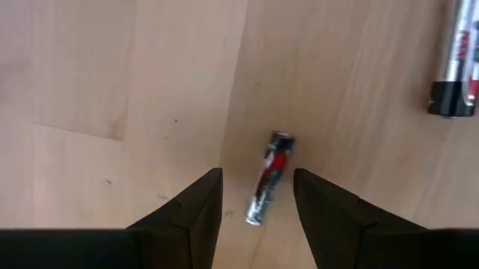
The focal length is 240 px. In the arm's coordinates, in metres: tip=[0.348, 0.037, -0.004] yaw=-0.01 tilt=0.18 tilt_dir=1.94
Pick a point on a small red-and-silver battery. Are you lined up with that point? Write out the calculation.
Small red-and-silver battery: at (270, 168)
Where the gripper would land: (263, 177)
Offset right in the picture: about 0.003 m
Offset up in the picture: about 0.004 m
Picture right, in the arm's axes = (cos(yaw), sin(yaw)) = (cos(-0.01), sin(-0.01)) = (1.000, -0.010)
Picture up, in the arm's axes = (-sin(yaw), cos(yaw)) = (0.010, 1.000)
Move = offset right * picture right + offset up * picture up = 0.003 * (1.000, -0.010) + 0.004 * (0.010, 1.000) = (0.003, 0.004) m
New position = tip + move = (0.348, 0.037) + (0.003, 0.004) = (0.351, 0.041) m
Length of the move = sqrt(0.003^2 + 0.004^2) = 0.005 m
Lined up (within 0.02 m)? 0.005 < 0.02, so yes
